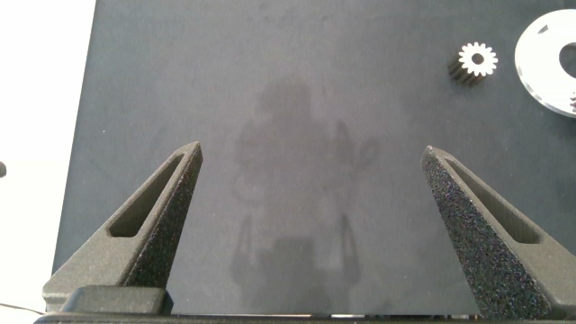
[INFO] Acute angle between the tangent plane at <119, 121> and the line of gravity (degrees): 90°
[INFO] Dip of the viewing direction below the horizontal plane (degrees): 78°
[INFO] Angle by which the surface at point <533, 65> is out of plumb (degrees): 87°
